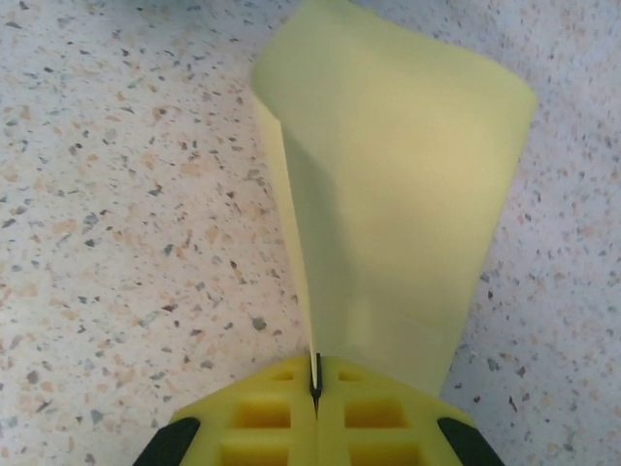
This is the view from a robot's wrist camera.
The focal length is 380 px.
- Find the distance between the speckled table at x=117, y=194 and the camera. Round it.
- 0.10 m.
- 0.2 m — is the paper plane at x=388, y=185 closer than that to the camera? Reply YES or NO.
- YES
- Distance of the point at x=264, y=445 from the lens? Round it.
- Roughly 0.06 m from the viewpoint.
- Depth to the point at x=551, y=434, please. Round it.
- The camera is 0.11 m from the point at x=551, y=434.
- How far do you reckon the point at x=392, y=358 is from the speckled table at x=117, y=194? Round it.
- About 0.09 m apart.
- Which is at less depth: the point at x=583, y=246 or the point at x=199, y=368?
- Looks like the point at x=199, y=368.
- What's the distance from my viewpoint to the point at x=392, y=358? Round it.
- Around 0.10 m.
